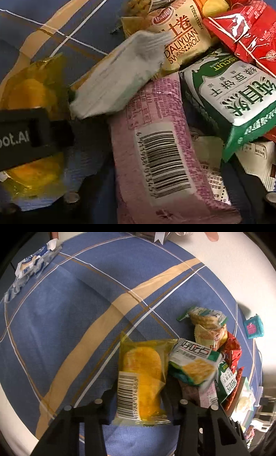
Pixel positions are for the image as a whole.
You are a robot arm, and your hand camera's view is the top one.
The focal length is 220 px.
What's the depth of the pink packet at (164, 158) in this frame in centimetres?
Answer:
Looks like 9.8 centimeters.
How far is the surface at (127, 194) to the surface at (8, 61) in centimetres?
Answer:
I'd say 20.3 centimeters.
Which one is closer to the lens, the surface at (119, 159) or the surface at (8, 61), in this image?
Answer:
the surface at (119, 159)
